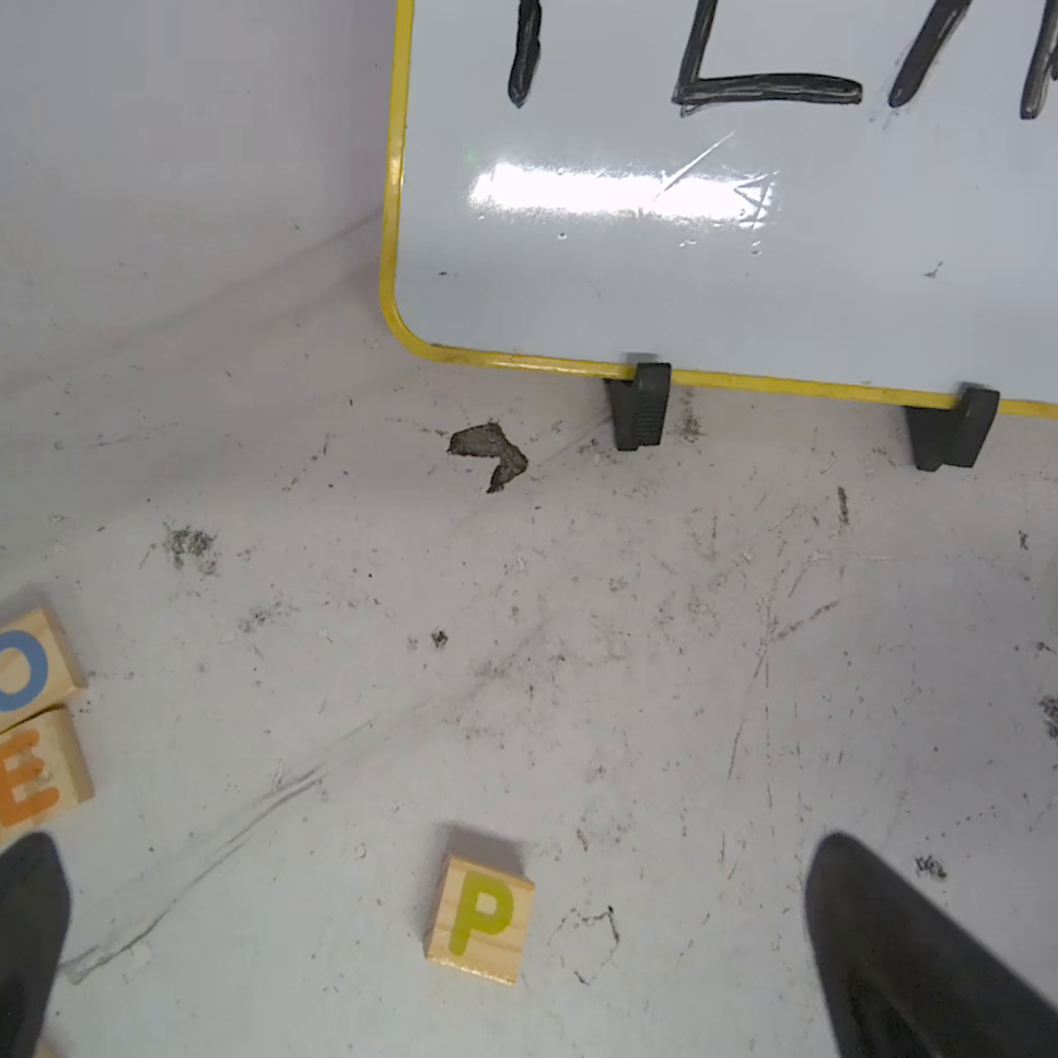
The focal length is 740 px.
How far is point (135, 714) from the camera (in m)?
0.259
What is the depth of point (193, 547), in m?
0.277
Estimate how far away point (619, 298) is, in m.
0.283
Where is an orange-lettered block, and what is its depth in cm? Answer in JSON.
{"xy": [28, 777], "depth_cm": 23.7}
